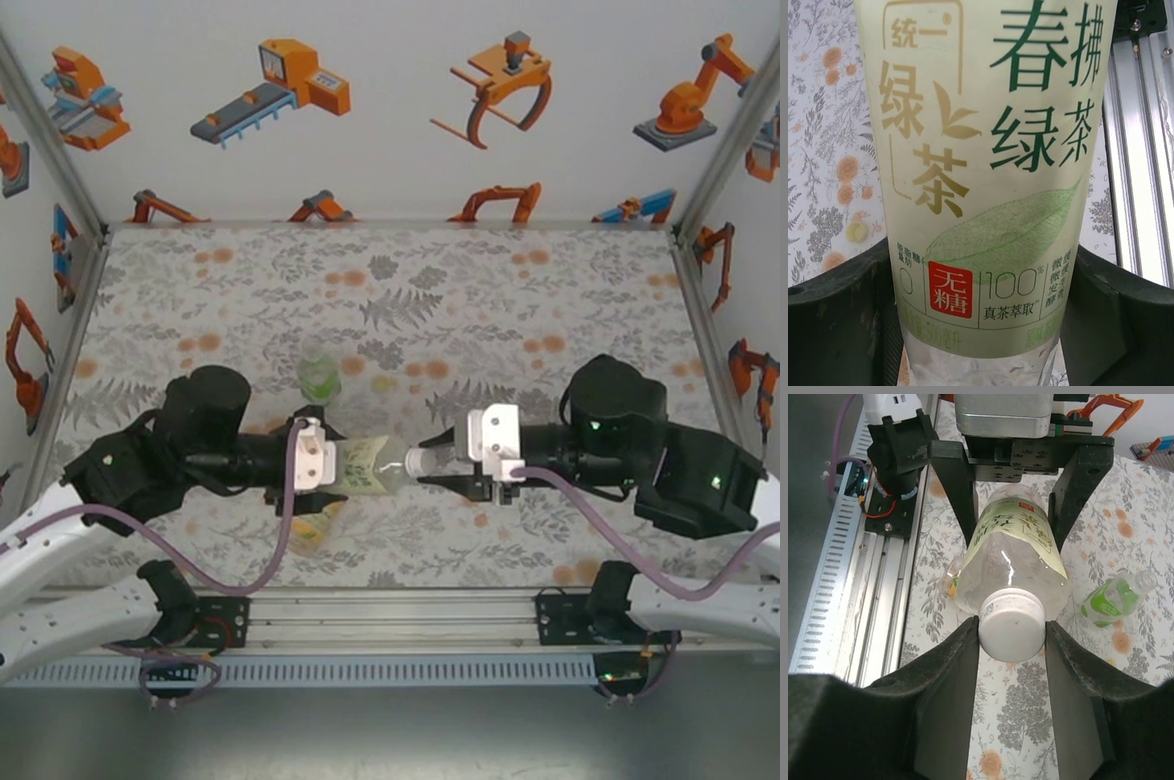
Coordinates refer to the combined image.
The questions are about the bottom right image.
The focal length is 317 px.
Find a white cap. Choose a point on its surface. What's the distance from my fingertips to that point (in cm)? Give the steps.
Where the fingertips would meet: at (1011, 626), depth ≈ 14.9 cm
White cap: at (1011, 624), depth ≈ 14.1 cm
Forward = object depth − fingertip depth = 14.1 − 14.9 = -0.8 cm
Right of the fingertips ≈ 0.0 cm
Down from the fingertips ≈ -0.2 cm
Straight-line distance = √(forward² + right² + down²) = √((-0.8)² + 0.0² + (-0.2)²) = 0.8 cm
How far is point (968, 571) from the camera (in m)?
0.18
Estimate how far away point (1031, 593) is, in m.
0.15
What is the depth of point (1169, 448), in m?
0.87
